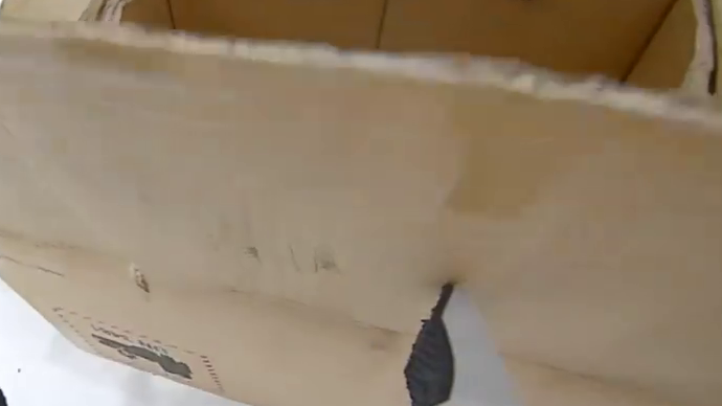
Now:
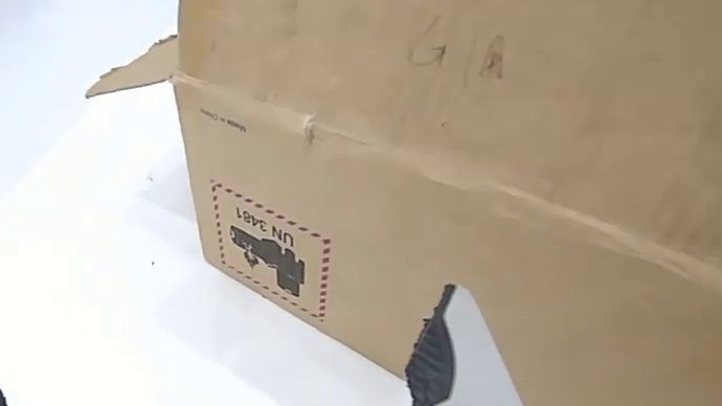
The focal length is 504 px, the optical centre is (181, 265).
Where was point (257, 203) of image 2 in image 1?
[112, 325]
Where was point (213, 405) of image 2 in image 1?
out of view
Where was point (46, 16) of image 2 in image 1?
out of view
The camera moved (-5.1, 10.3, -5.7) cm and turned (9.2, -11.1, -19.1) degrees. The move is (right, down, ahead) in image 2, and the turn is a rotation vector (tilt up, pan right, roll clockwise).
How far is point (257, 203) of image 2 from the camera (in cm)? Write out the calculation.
Same point in image 1: (112, 325)
Lens distortion: small
Without the rotation = (112, 325) rotated by (-9.2, 11.1, 19.1) degrees = (178, 396)
Parallax in y = 396 − 203 = 193 px
Pixels from centre = 396 − 265 = 131 px
Depth = (focal length × move down − pixels from centre × move ahead) / parallax = (504 × 10.3 − 131 × (-5.7)) / 193 = (5191.2 − (-746.7)) / 193 = 5937.9 / 193 = 30.8 cm
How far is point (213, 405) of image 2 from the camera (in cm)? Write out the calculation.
Same point in image 1: out of view, so can't triangulate
Estimated depth ≈ 32.3 cm
